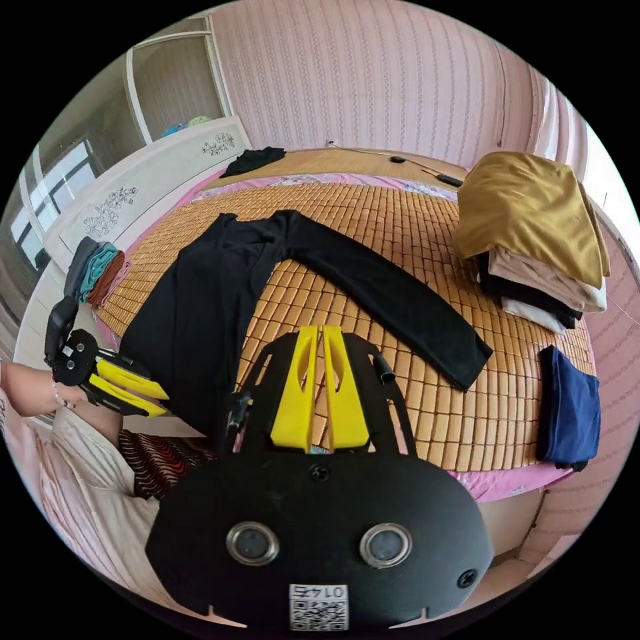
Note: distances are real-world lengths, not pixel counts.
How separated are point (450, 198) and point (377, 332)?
0.766 metres

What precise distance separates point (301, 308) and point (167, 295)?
371 millimetres

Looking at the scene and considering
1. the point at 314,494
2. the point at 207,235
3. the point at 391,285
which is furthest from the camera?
the point at 207,235

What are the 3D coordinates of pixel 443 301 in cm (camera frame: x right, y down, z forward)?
(23.2, -4.9, 30.9)

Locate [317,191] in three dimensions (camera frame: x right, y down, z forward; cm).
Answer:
(-1.1, -53.2, 62.3)

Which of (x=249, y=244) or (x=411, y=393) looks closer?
(x=411, y=393)

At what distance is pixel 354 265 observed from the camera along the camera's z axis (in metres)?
0.371

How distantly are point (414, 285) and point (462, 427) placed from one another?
0.860 ft

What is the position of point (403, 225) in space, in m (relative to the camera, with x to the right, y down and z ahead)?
(0.233, -0.283, 0.451)

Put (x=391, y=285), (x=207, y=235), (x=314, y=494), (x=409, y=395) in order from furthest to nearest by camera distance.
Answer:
(x=207, y=235)
(x=391, y=285)
(x=409, y=395)
(x=314, y=494)

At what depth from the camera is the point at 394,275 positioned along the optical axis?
0.349 metres

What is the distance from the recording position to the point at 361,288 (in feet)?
1.099

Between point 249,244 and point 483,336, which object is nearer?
point 483,336

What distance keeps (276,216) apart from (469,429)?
68.9cm

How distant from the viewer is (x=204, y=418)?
0.804 feet

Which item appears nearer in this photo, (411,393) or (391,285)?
(411,393)

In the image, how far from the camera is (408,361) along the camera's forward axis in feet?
0.875

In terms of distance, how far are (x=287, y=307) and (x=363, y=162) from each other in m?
1.138

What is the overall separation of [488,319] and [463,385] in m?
0.163

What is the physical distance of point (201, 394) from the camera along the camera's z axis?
263 millimetres

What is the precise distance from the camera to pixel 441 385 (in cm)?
24.2

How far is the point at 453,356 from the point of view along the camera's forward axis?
0.256 m

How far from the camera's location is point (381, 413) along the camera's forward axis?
0.066 metres
